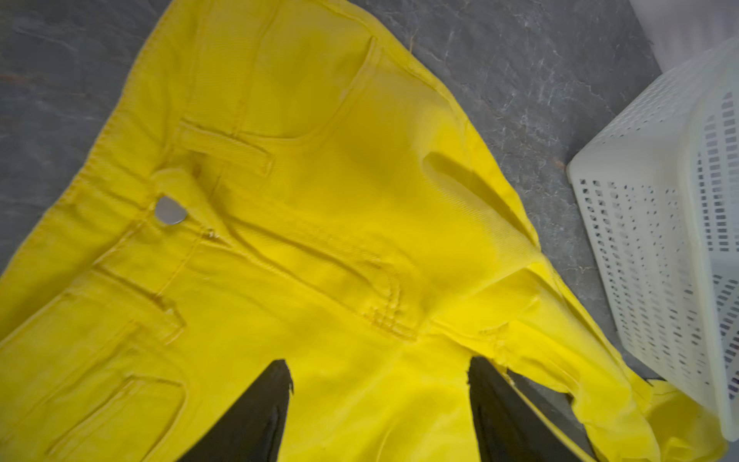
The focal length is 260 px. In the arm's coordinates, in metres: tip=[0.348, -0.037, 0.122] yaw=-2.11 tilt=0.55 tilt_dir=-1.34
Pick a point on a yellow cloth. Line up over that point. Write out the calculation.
Yellow cloth: at (352, 257)
Going straight down, the gripper lands at: (320, 296)
Error right in the image ≈ 0.022 m
Error up in the image ≈ 0.023 m
Image right, in the arm's axes = (cos(yaw), sin(yaw)) = (cos(-2.11), sin(-2.11)) = (-0.513, -0.858)
Image up, in the arm's axes = (-sin(yaw), cos(yaw)) = (0.858, -0.513)
Move = error right * image right + error up * image up = 0.022 * (-0.513, -0.858) + 0.023 * (0.858, -0.513) = (0.008, -0.031) m
New position = tip + move = (0.348, -0.037) + (0.008, -0.031) = (0.356, -0.068) m
Distance to move = sqrt(0.008^2 + (-0.031)^2) = 0.032 m
Lined up before moving (within 0.02 m)? 0.032 >= 0.02, so no
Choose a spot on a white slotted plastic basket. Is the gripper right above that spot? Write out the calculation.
White slotted plastic basket: at (655, 174)
Going straight down, the gripper lands at: (320, 296)
Error right in the image ≈ 0.235 m
Error up in the image ≈ 0.077 m
Image right, in the arm's axes = (cos(yaw), sin(yaw)) = (cos(-2.11), sin(-2.11)) = (-0.513, -0.858)
Image up, in the arm's axes = (-sin(yaw), cos(yaw)) = (0.858, -0.513)
Move = error right * image right + error up * image up = 0.235 * (-0.513, -0.858) + 0.077 * (0.858, -0.513) = (-0.054, -0.241) m
New position = tip + move = (0.348, -0.037) + (-0.054, -0.241) = (0.294, -0.278) m
Distance to move = sqrt((-0.054)^2 + (-0.241)^2) = 0.247 m
Lined up (within 0.02 m)? 0.247 >= 0.02, so no
